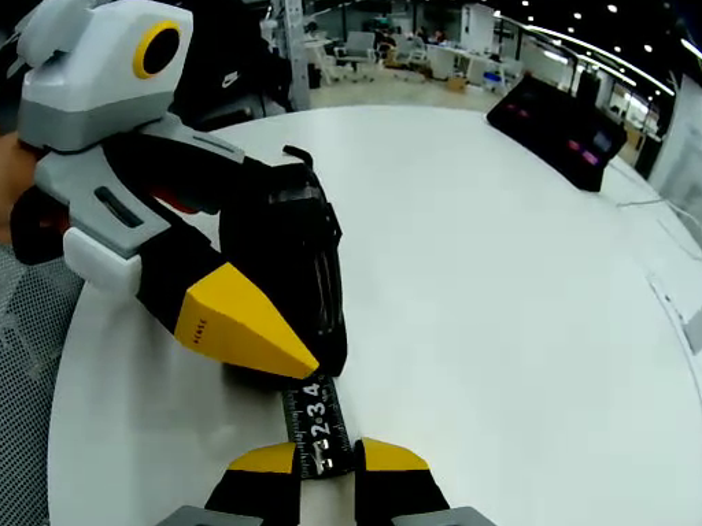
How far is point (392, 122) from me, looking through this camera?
About 38.4 centimeters
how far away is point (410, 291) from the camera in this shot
About 17.5 centimeters
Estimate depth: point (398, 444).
About 11.5 centimeters
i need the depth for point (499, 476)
About 10.0 centimeters
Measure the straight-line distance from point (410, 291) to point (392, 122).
About 30.6 centimeters
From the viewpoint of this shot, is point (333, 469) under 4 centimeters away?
No
